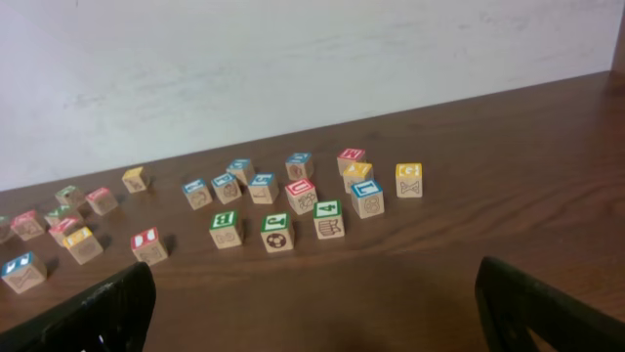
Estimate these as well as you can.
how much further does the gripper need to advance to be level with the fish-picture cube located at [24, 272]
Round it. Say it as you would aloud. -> Eight inches
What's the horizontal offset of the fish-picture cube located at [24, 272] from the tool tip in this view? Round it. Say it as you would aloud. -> Left by thirteen inches
